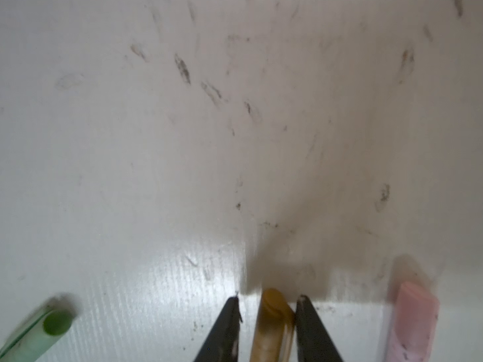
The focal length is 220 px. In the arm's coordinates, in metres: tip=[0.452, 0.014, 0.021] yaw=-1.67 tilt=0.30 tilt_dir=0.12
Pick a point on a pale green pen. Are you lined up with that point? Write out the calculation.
Pale green pen: at (35, 336)
Spot straight below the gripper: (265, 311)
Gap right in the picture: about -0.113 m
Gap up in the picture: about -0.021 m
Picture right, in the arm's axes = (cos(yaw), sin(yaw)) = (cos(-1.67), sin(-1.67)) = (-0.099, -0.995)
Picture up, in the arm's axes = (-sin(yaw), cos(yaw)) = (0.995, -0.099)
Move = gap right * picture right + gap up * picture up = -0.113 * (-0.099, -0.995) + (-0.021) * (0.995, -0.099) = (-0.010, 0.115) m
Target = tip + move = (0.452, 0.014) + (-0.010, 0.115) = (0.442, 0.129) m
Length of the move = sqrt((-0.010)^2 + 0.115^2) = 0.115 m
Lined up (within 0.02 m)? 0.115 >= 0.02, so no
